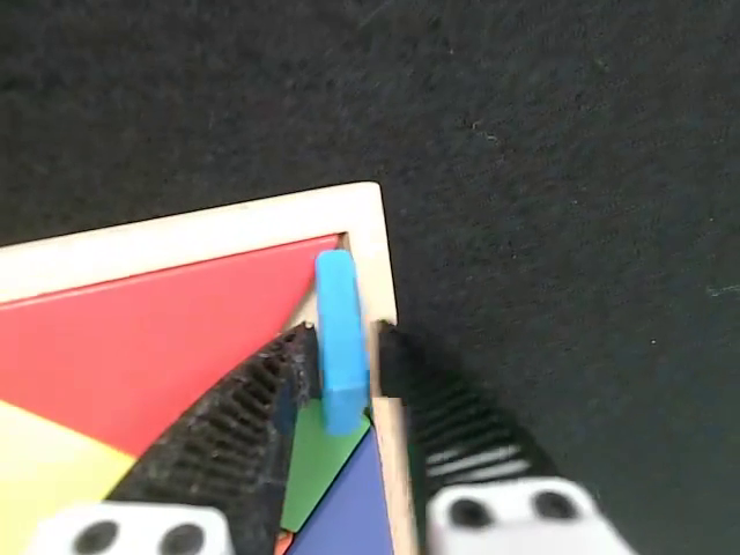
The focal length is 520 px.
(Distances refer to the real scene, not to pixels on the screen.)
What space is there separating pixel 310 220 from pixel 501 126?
0.199 feet

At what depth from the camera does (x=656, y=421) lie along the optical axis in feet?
0.635

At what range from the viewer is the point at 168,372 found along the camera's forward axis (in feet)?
0.416

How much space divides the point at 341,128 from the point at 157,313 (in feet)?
0.208

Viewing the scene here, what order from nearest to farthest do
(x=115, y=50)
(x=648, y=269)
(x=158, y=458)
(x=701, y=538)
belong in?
(x=158, y=458) → (x=115, y=50) → (x=648, y=269) → (x=701, y=538)

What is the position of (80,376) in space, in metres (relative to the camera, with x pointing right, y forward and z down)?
(-0.065, 0.121, 0.024)

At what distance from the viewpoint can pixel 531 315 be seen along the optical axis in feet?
0.540

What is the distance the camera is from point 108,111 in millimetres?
115

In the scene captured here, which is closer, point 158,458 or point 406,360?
point 158,458

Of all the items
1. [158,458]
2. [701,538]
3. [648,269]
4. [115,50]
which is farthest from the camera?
[701,538]

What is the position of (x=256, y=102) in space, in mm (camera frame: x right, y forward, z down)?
(-25, 125, -40)

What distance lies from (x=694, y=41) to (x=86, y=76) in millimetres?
174

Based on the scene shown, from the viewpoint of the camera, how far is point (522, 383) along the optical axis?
169 millimetres

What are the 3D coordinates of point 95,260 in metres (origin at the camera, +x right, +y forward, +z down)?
(-0.059, 0.117, -0.002)

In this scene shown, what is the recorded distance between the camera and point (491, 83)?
14.4 centimetres

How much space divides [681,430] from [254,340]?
168mm

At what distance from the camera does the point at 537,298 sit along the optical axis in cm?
16.4

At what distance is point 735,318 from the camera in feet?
0.645

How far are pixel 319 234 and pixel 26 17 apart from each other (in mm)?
76

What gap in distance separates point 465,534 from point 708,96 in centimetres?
16.6

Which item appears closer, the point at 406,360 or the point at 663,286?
the point at 406,360

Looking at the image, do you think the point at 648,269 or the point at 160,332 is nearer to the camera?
the point at 160,332

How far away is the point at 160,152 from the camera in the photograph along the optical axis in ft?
0.395
